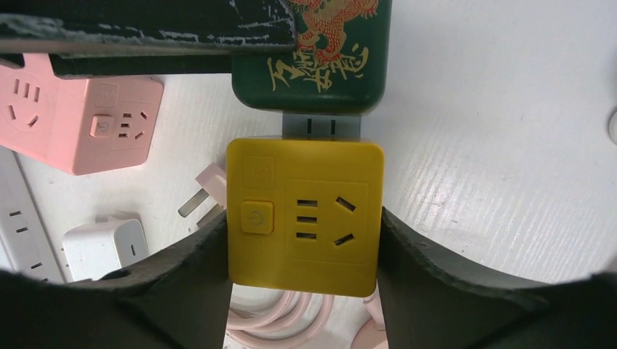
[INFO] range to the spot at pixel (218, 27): 3.5 in
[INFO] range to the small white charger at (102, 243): 8.2 in
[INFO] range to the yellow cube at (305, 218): 4.4 in
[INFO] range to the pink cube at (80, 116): 6.3 in
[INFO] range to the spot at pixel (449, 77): 7.2 in
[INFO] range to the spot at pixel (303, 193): 4.4 in
